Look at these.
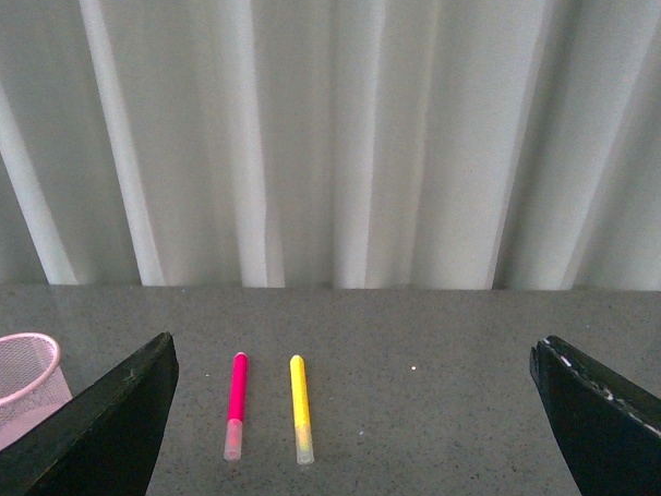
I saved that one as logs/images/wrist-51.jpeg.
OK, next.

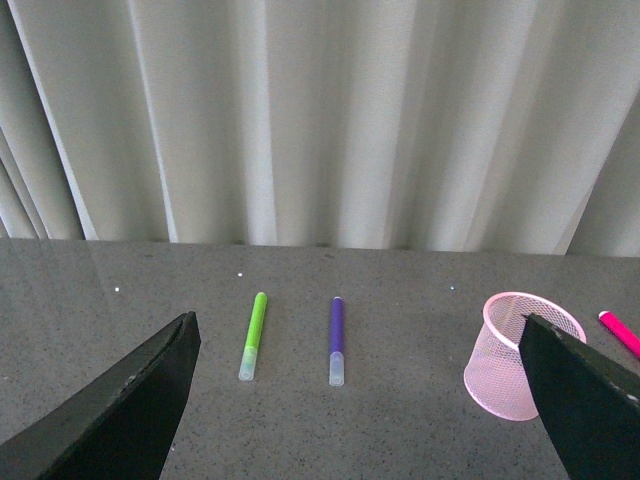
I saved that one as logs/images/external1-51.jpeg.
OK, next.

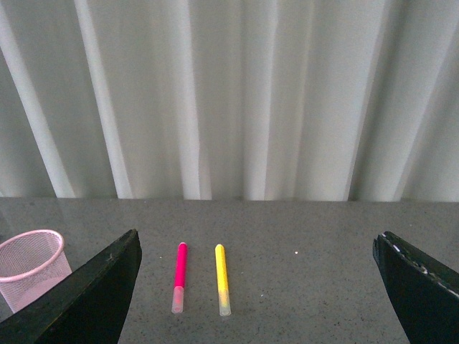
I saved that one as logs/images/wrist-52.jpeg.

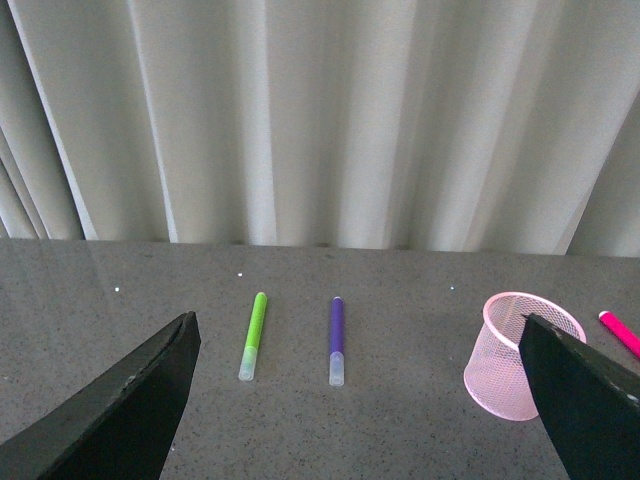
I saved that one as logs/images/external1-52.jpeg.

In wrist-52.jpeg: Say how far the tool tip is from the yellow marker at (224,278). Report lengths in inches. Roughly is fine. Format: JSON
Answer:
{"result_in": 15}
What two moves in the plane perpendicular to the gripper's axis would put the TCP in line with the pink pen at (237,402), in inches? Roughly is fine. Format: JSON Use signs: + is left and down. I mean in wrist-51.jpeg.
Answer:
{"left_in": 3, "down_in": 11}
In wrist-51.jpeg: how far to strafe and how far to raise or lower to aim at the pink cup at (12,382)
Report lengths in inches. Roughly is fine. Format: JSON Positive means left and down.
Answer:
{"left_in": 11, "down_in": 9}
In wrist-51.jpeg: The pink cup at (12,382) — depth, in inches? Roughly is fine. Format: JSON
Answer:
{"result_in": 15}
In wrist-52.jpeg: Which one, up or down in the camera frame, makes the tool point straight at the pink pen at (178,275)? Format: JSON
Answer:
{"result": "down"}
